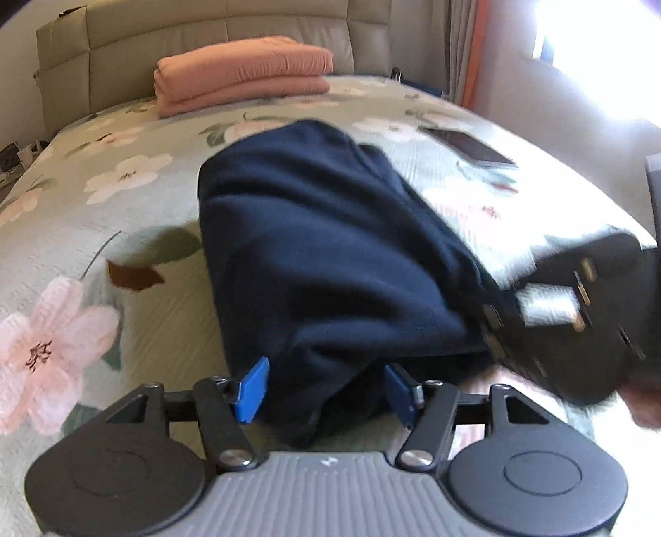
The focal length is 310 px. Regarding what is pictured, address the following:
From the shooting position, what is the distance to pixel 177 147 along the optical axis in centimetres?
57.5

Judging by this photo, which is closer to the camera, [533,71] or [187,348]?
[187,348]

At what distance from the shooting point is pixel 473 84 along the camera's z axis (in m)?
1.492

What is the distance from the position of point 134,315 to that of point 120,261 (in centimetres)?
10.3

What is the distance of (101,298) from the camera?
10.68 inches

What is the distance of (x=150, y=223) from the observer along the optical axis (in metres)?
0.373

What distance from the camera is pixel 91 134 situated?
743 millimetres

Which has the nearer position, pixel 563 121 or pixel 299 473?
pixel 299 473

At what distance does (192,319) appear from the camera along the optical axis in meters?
0.267

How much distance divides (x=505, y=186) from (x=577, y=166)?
131.0cm

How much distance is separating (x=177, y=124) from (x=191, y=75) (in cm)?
20.4

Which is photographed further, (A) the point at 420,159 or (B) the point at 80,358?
(A) the point at 420,159

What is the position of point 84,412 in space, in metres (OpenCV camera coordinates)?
(-0.209, 0.101, 0.187)

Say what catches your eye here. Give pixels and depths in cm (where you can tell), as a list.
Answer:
- floral bedspread [103, 198]: 42.6 cm
- folded salmon blanket [244, 70]: 79.7 cm
- dark navy garment [322, 244]
- padded headboard [206, 29]

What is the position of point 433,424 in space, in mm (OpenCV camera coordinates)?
(27, 34, 73)

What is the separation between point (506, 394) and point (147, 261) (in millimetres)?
363

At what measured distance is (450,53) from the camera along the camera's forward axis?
1.481 metres

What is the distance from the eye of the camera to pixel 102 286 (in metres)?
0.283
